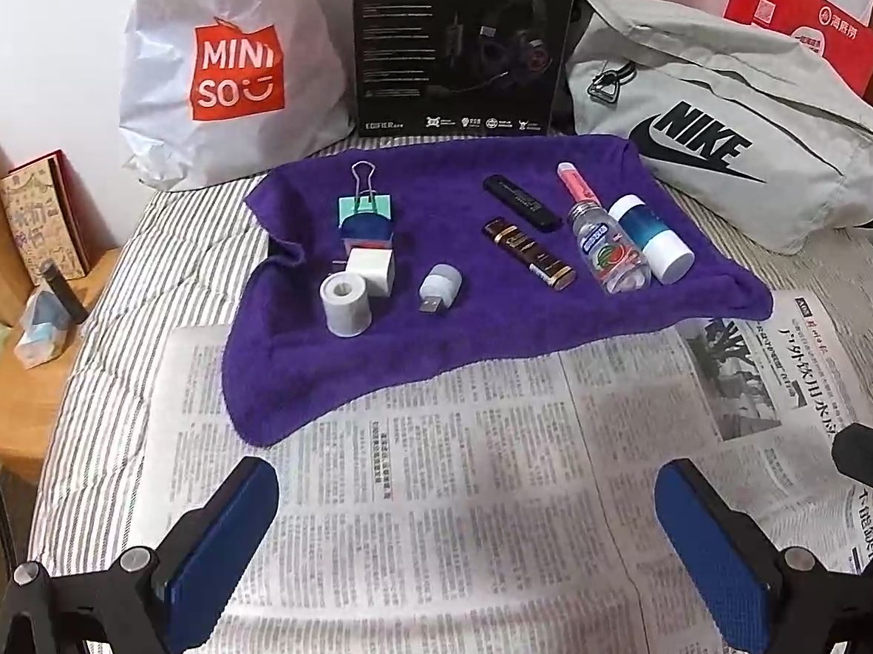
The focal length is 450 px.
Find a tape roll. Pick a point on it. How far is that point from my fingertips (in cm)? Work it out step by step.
Where the fingertips would meet: pixel (466, 451), depth ≈ 13.1 cm
Tape roll: pixel (347, 304), depth ≈ 26.7 cm
Ahead = object depth - fingertip depth = 26.7 - 13.1 = 13.6 cm
Right of the fingertips ≈ -7.2 cm
Down from the fingertips ≈ -5.2 cm
Straight-line distance = sqrt(ahead^2 + right^2 + down^2) = sqrt(13.6^2 + (-7.2)^2 + (-5.2)^2) = 16.2 cm
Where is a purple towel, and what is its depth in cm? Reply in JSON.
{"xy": [474, 329], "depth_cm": 26.0}
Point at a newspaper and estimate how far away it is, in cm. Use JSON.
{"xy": [460, 559], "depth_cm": 20.8}
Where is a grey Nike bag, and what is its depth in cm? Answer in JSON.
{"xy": [733, 137], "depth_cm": 34.9}
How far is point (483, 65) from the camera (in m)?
0.400
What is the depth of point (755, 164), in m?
0.346
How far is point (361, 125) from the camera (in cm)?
43.9
